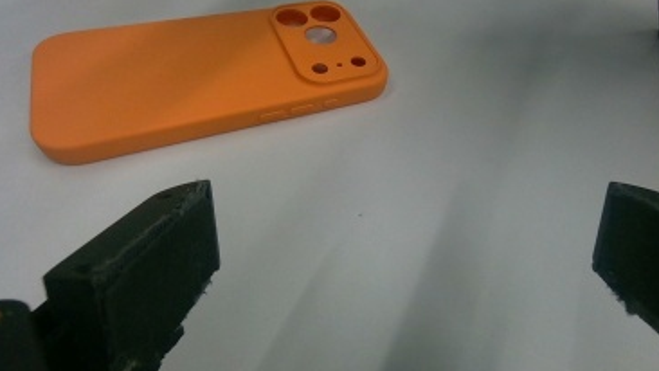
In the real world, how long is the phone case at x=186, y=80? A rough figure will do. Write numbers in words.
One hundred fifty millimetres.
